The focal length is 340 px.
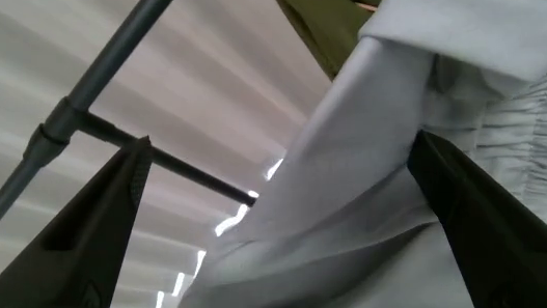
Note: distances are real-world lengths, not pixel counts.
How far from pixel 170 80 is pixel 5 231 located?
78.5 cm

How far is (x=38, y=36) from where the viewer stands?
0.84m

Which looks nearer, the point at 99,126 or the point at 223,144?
the point at 99,126

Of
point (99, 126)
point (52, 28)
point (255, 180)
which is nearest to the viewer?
point (99, 126)

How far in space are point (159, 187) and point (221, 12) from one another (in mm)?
734

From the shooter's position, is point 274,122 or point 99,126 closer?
point 99,126

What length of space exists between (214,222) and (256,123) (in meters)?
0.59

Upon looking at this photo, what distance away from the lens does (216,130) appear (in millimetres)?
1303

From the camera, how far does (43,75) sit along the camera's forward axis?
0.90m

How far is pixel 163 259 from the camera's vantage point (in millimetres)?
1598

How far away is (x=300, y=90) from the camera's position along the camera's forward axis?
4.543ft

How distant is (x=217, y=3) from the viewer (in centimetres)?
99.2

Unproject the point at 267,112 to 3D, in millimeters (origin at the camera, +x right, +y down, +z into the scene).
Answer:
(-25, -167, 1371)

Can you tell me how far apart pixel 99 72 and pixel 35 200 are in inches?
41.08

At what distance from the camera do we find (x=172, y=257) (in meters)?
1.62

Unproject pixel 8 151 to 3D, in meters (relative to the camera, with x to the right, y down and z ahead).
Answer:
(-0.816, -0.007, 0.977)

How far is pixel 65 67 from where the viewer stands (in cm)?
91.7

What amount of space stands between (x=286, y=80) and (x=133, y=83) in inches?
22.58

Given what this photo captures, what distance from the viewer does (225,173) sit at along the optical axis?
144.8 cm

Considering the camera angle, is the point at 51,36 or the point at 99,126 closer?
the point at 99,126

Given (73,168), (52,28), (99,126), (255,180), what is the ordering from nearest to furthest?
(99,126)
(52,28)
(73,168)
(255,180)

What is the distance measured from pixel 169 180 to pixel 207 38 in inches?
24.08

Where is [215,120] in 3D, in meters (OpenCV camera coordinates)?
(-0.220, -0.125, 1.267)
